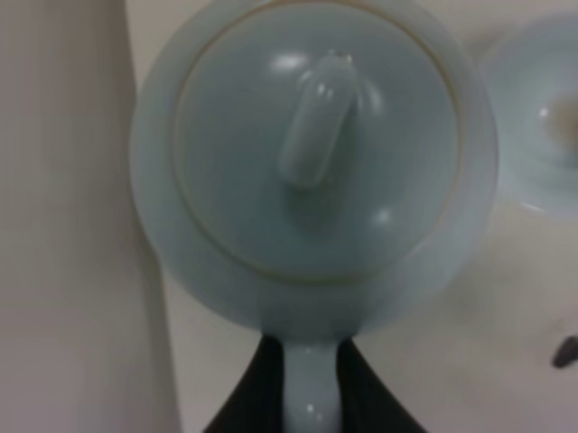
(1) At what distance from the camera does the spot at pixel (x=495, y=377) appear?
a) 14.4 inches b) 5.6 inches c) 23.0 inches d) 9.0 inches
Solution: d
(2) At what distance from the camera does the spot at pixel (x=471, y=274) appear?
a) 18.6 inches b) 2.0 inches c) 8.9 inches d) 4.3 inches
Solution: c
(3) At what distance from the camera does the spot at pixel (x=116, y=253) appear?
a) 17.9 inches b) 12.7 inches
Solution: b
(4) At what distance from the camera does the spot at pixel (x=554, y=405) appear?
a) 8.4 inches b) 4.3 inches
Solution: a
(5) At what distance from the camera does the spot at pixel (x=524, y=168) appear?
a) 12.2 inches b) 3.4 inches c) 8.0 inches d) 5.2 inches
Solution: c
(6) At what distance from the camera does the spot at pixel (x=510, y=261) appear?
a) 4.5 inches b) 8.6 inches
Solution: b
